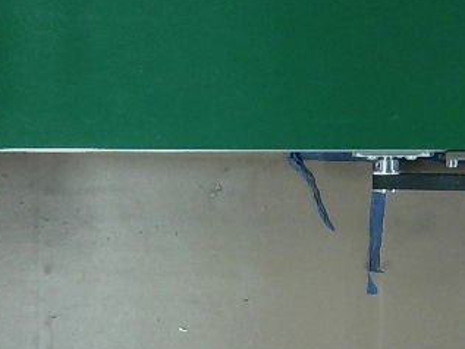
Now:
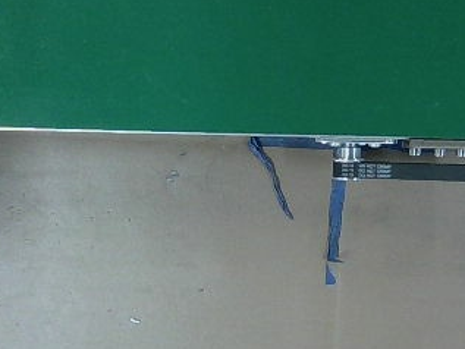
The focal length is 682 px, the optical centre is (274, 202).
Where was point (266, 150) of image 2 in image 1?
[306, 164]
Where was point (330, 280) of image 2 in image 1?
[373, 290]
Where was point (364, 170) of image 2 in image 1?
[402, 182]
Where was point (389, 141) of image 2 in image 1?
[425, 154]
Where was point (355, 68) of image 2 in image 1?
[390, 83]
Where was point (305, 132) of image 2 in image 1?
[342, 147]
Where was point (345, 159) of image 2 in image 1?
[383, 171]
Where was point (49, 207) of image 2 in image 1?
[100, 222]
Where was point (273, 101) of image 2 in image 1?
[310, 118]
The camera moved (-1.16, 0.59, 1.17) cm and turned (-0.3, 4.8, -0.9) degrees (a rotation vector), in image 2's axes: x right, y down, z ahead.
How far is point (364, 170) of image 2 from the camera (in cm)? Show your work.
In image 1: (402, 182)
Lens distortion: small
Corrected for the turn = (402, 182) rotated by (0.3, -4.8, 0.9) degrees = (344, 180)
Parallax in x = 344 - 364 = -20 px
Pixels from centre = 344 - 274 = 70 px
Depth = (focal length * move right - pixels from centre * move ahead) / parallax = (682 * (-1.16) - 70 * 1.17) / (-20) = (-791.12 - 81.9) / (-20) = -873.02 / (-20) = 43.7 cm
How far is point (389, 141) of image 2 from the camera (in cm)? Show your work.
In image 1: (425, 154)
Lens distortion: small
Corrected for the turn = (425, 154) rotated by (0.3, -4.8, 0.9) degrees = (367, 153)
Parallax in x = 367 - 389 = -22 px
Pixels from centre = 367 - 274 = 93 px
Depth = (focal length * move right - pixels from centre * move ahead) / parallax = (682 * (-1.16) - 93 * 1.17) / (-22) = (-791.12 - 108.81) / (-22) = -899.93 / (-22) = 40.9 cm
